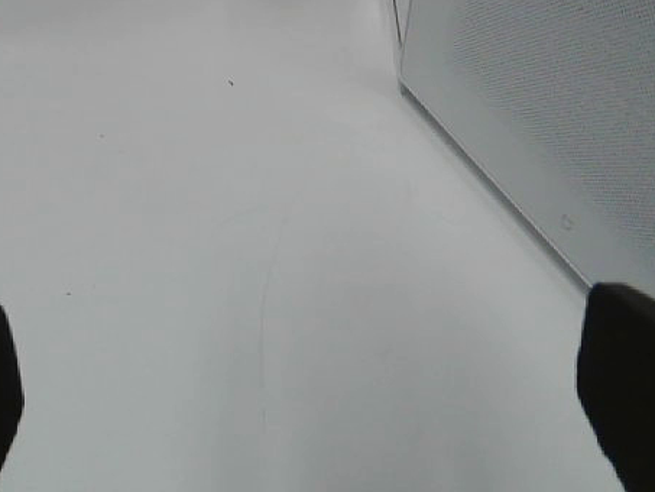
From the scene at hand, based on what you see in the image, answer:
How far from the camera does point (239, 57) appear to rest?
552mm

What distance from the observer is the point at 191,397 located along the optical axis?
37.6 cm

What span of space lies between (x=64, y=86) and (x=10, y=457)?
0.28 m

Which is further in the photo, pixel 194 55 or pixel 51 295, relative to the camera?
pixel 194 55

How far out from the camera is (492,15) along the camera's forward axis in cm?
40.5

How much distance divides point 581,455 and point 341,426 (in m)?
0.12

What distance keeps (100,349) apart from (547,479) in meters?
0.24

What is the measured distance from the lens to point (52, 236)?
1.433 ft

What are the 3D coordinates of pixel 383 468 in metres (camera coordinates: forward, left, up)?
(0.359, -0.027, -0.108)

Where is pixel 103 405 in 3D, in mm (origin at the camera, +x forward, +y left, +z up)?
(371, 116, -82)

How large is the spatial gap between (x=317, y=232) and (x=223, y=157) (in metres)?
0.09

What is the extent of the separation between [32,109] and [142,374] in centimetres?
23.7

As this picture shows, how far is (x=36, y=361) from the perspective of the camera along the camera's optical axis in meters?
0.39

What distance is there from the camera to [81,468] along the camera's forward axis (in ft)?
1.15

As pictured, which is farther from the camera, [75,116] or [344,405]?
[75,116]

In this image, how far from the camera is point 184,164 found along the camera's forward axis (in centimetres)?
47.9

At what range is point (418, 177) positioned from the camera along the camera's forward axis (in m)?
0.48

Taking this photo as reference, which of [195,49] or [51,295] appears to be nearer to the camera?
[51,295]

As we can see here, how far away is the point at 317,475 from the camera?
355mm

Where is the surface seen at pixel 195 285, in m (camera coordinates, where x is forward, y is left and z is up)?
(0.419, 0.077, -0.023)

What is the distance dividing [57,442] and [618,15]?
336 millimetres
